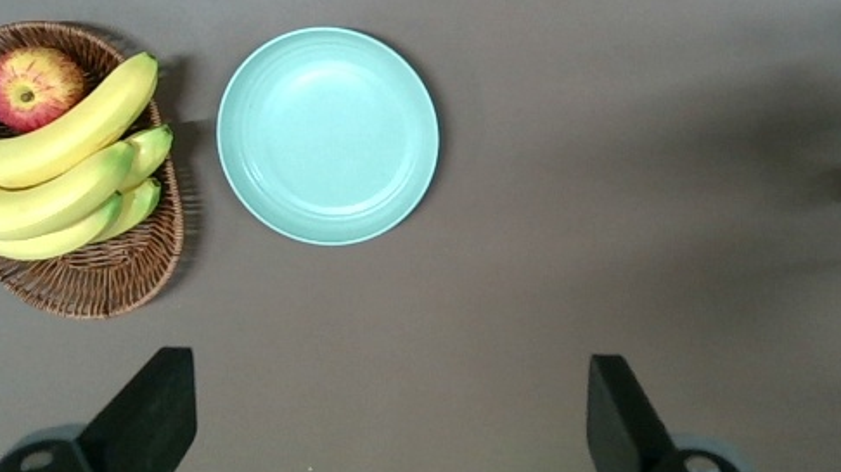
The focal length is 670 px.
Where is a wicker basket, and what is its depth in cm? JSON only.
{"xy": [83, 287], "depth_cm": 64.1}
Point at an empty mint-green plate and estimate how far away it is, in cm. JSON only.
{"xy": [327, 135], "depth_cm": 61.8}
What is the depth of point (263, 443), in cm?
69.3
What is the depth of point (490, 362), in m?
0.66
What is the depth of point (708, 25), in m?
0.59
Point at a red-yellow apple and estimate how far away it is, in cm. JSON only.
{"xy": [35, 87], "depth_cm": 54.8}
